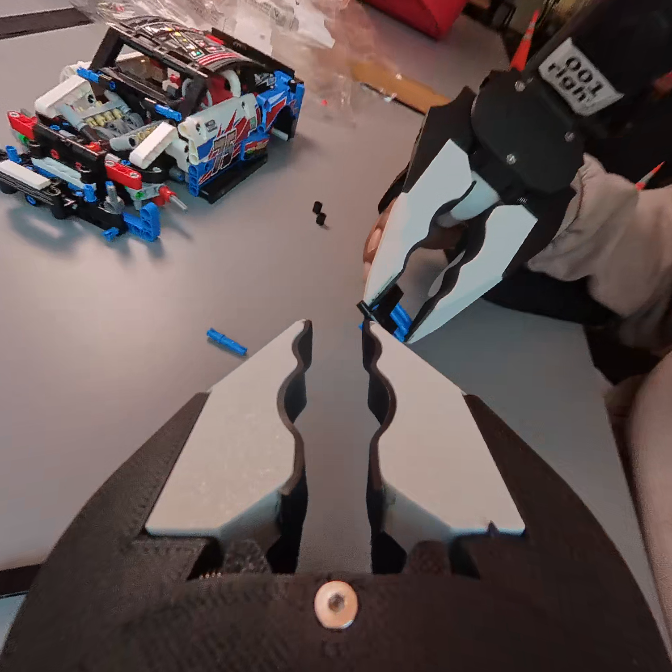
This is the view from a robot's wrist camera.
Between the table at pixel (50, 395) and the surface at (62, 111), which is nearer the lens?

The table at pixel (50, 395)

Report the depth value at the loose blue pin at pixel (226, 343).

Roughly 20.3 centimetres

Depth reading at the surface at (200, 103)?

Roughly 26.4 centimetres

